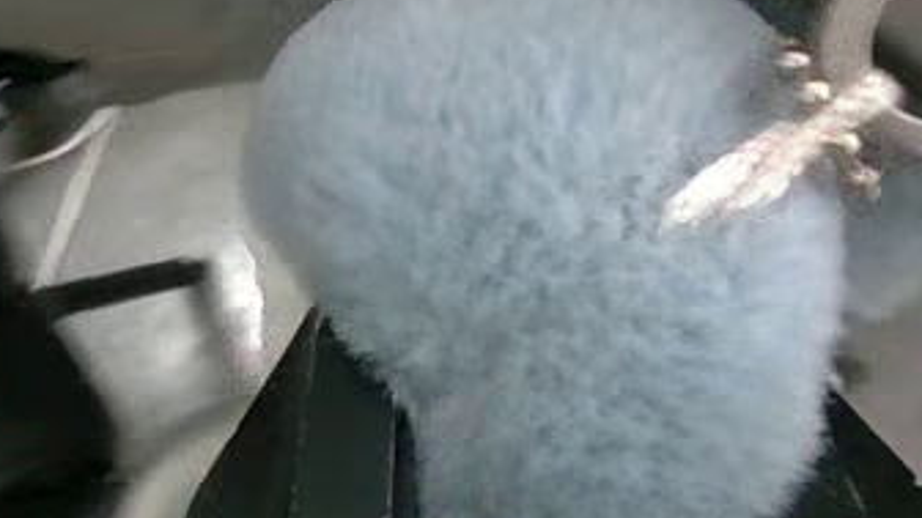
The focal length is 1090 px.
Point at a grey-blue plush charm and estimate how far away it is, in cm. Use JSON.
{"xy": [481, 132], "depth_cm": 7.1}
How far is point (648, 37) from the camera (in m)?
0.07
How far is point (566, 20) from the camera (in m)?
0.08
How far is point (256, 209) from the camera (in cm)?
8.2
